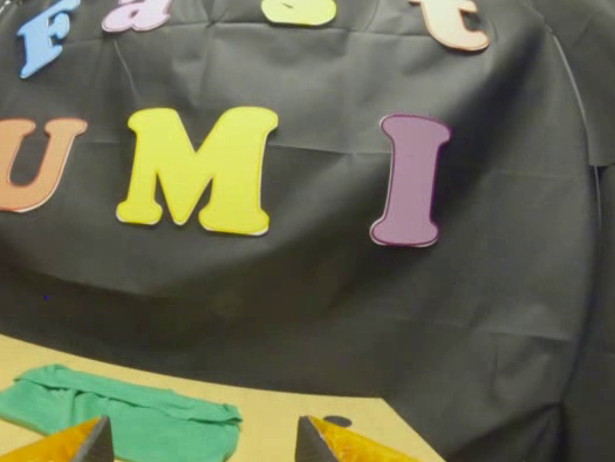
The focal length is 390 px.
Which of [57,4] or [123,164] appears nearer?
[123,164]

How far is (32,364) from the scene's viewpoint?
1.872 feet

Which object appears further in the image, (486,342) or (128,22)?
(128,22)

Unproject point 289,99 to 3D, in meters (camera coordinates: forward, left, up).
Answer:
(0.815, 0.025, 0.341)

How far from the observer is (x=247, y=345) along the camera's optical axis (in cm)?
77.5

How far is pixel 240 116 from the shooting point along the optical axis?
80.8 cm

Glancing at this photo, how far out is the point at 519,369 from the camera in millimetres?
651

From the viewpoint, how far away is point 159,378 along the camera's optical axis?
0.698m

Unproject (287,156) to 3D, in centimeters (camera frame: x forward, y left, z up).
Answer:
(78.7, 3.7, 17.9)

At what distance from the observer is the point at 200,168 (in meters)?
0.797

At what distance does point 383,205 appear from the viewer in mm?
763

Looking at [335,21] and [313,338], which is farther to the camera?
[335,21]

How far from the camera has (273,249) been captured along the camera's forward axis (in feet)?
2.516

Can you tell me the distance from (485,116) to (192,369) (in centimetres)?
95.3

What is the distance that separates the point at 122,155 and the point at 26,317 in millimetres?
538

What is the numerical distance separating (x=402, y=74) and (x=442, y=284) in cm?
54.6

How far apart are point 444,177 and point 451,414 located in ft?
1.838
